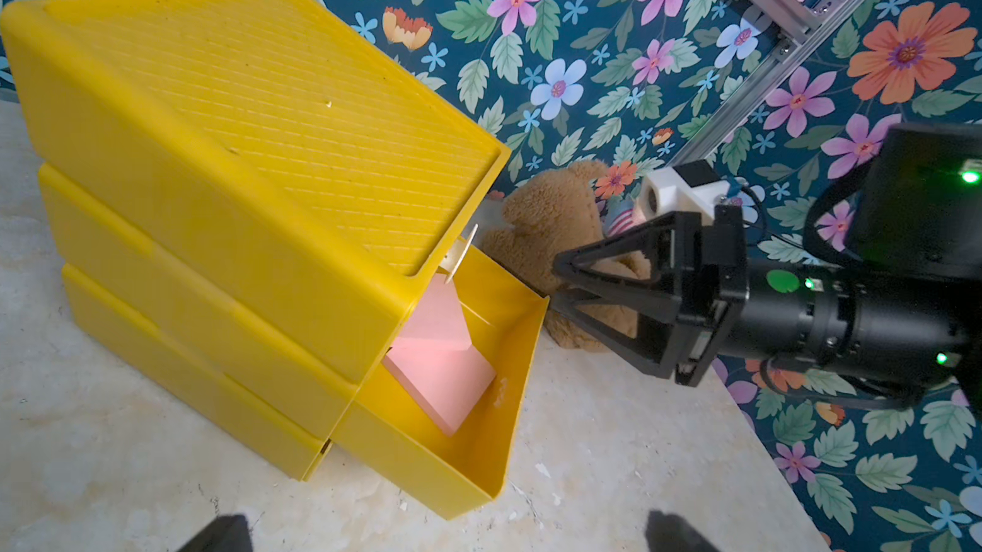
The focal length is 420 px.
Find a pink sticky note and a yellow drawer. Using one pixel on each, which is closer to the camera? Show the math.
Pink sticky note: pixel (443, 377), depth ≈ 33.7 cm
Yellow drawer: pixel (132, 337), depth ≈ 28.5 cm
Compare the depths: 28.5 < 33.7
Closer: yellow drawer
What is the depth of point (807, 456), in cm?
68.3
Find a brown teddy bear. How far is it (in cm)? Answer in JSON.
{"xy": [552, 213], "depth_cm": 53.1}
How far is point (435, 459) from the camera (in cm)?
24.6
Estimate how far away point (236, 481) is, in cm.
31.2
